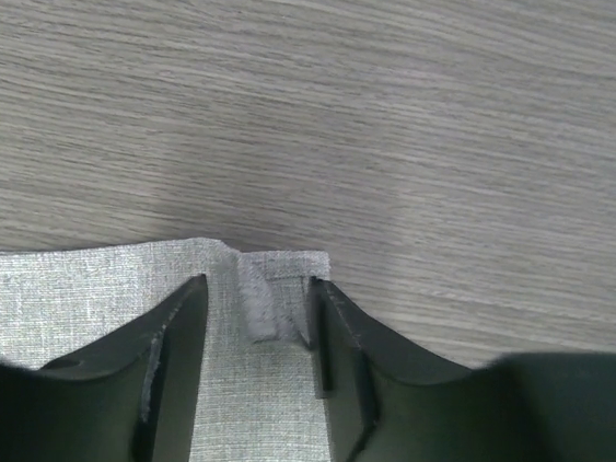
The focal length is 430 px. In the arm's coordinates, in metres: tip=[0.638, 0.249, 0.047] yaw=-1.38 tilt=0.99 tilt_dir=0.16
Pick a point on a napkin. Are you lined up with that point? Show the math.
Napkin: at (80, 305)
Spot straight below the gripper: (258, 290)
Gap right in the picture ≈ -0.067 m
Gap up in the picture ≈ -0.006 m
Picture right, in the arm's axes = (cos(yaw), sin(yaw)) = (cos(-1.38), sin(-1.38)) = (0.190, -0.982)
Picture up, in the arm's axes = (-sin(yaw), cos(yaw)) = (0.982, 0.190)
Move = gap right × picture right + gap up × picture up = -0.067 × (0.190, -0.982) + (-0.006) × (0.982, 0.190) = (-0.019, 0.065) m
New position = tip + move = (0.638, 0.249) + (-0.019, 0.065) = (0.619, 0.314) m
Distance to move = √((-0.019)² + 0.065²) = 0.068 m
Lined up (within 0.02 m)? 0.068 ≥ 0.02, so no
